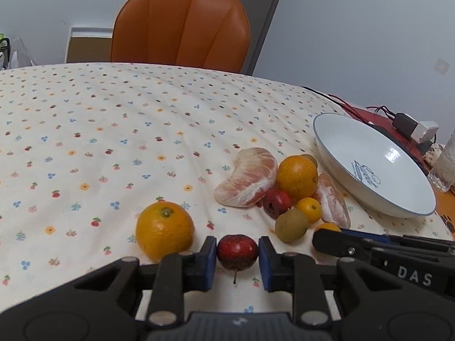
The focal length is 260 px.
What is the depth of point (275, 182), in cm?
24.1
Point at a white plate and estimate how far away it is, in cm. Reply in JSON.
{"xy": [363, 160], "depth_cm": 36.4}
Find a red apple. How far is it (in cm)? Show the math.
Pixel: (276, 202)
Endpoints: (264, 210), (287, 193)
Size in pixels = √((287 − 264)² + (210 − 193)²) = 29 px
True size ≈ 2.4 cm
Depth = focal length × true size ÷ size in pixels = 260 × 2.4 ÷ 29 = 21.5 cm
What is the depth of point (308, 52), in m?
1.350
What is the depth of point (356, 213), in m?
0.261
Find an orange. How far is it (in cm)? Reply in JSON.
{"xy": [163, 227], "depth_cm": 15.1}
